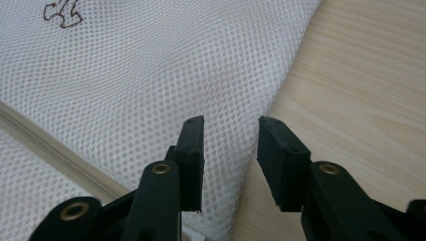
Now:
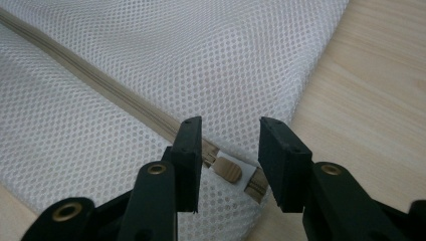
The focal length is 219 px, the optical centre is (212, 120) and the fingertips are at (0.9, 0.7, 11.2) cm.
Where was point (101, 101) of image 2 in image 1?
[30, 160]
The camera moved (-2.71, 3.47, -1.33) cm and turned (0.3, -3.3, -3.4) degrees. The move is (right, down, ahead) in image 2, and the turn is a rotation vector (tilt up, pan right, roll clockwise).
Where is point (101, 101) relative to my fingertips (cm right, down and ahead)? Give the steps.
Match in image 1: (30, 160)
Lens distortion: small
With the camera's turn undone = (30, 160) rotated by (-0.3, 3.3, 3.4) degrees = (48, 149)
Shift in x = 48 − 101 = -53 px
Pixels from centre = 48 − 212 = -164 px
Depth = (focal length × move right − pixels from centre × move ahead) / shift = (219 × (-2.71) − (-164) × (-1.33)) / (-53) = (-593.49 − 218.12) / (-53) = -811.61 / (-53) = 15.3 cm
Right of the camera = (x − centre x) × depth / focal length = (101 − 212) × 15.3 / 219 = -7.8 cm
Down from the camera = (y − centre y) × depth / focal length = (101 − 120) × 15.3 / 219 = -1.3 cm
Offset = (right, down, depth) − fingertips = (-7.8, -1.3, 15.3) − (0.9, 0.7, 11.2) = (-8.7, -2.0, 4.1) cm
Between the fingers? no
